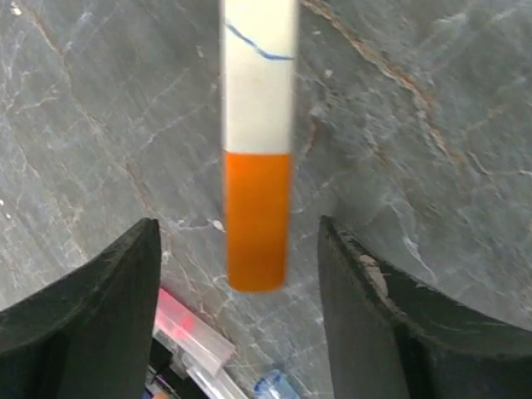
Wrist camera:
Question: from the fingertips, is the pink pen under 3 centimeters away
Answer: no

